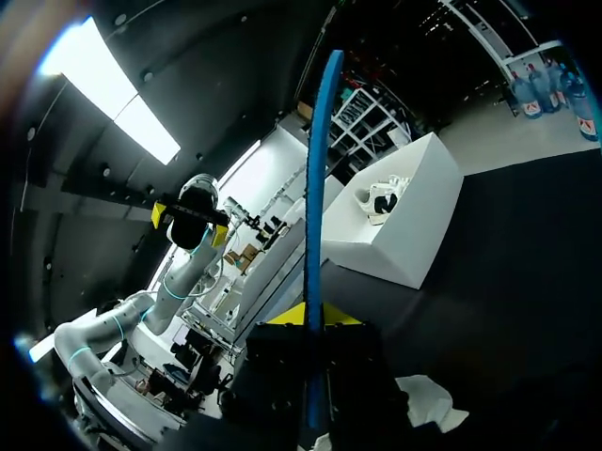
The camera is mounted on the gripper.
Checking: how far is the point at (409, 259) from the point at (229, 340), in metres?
Looks like 2.083 metres.
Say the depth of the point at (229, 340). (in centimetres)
It's about 171.2 centimetres away.
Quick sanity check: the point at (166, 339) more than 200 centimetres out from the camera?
Yep.
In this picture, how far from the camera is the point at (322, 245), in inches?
21.3 inches from the camera.
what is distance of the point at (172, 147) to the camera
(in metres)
1.687 metres.
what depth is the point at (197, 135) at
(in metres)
Roughly 3.186 metres.
